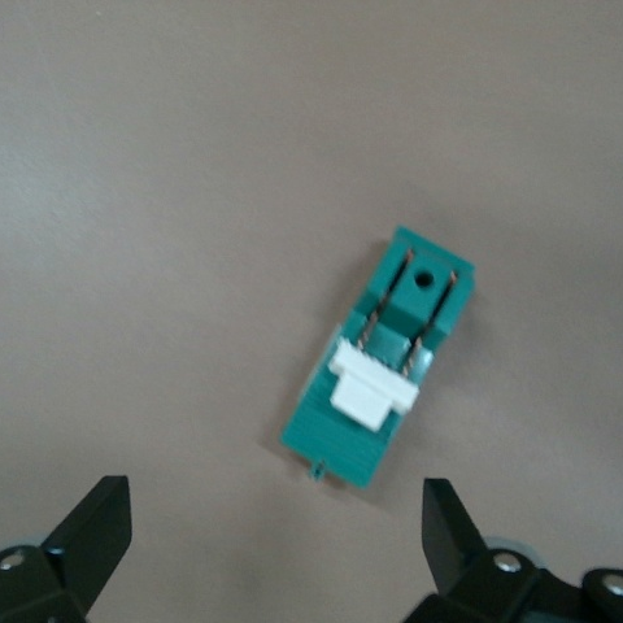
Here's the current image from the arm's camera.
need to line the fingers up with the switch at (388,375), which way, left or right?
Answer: right
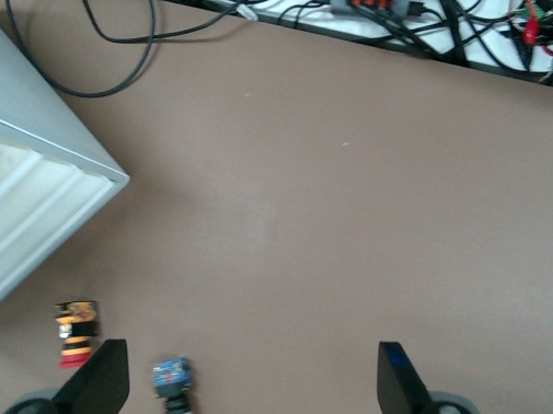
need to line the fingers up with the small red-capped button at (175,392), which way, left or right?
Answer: left
